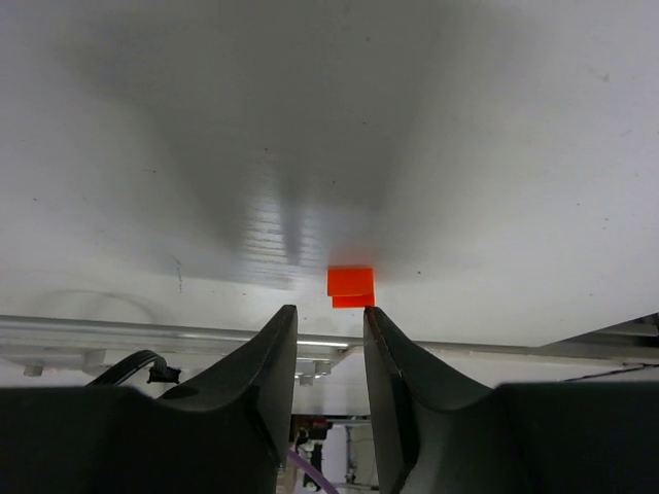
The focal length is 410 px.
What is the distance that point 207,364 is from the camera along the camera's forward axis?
0.745 ft

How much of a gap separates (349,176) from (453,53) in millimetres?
35

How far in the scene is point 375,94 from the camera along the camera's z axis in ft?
0.220

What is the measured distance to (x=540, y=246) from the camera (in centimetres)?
12.2

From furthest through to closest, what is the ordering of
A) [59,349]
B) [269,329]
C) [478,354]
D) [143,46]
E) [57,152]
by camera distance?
[478,354] → [59,349] → [269,329] → [57,152] → [143,46]

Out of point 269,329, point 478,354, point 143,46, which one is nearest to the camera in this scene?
point 143,46

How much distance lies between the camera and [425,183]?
0.091m

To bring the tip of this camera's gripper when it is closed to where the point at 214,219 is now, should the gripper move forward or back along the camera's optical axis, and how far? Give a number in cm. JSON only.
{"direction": "back", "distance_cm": 4.2}

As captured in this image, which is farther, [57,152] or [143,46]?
[57,152]

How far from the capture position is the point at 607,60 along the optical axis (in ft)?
0.199

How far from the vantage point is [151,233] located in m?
0.114

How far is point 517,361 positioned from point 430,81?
24.0 centimetres

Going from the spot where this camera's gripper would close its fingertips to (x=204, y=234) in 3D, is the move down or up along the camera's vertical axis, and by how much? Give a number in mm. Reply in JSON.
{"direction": "up", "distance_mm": 27}

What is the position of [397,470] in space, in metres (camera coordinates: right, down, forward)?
(0.010, 0.035, 0.065)

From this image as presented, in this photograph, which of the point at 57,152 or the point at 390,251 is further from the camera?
the point at 390,251

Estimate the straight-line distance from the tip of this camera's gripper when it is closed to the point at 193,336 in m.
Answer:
0.107

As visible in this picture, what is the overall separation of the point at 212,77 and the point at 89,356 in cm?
20.4

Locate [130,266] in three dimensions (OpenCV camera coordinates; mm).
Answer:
(-70, 5, 137)

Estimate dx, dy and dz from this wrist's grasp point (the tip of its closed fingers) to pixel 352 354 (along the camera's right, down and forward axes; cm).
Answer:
(1.2, 4.0, 9.3)

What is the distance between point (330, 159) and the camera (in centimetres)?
8.3

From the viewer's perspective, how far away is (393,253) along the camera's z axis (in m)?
0.127

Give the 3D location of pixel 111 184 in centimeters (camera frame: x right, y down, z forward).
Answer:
(-5.1, -1.5, 9.2)

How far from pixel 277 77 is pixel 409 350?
67 millimetres

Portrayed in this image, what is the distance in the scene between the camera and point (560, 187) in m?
0.093

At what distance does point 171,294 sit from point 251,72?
0.126 m

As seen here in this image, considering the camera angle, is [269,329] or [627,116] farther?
[269,329]
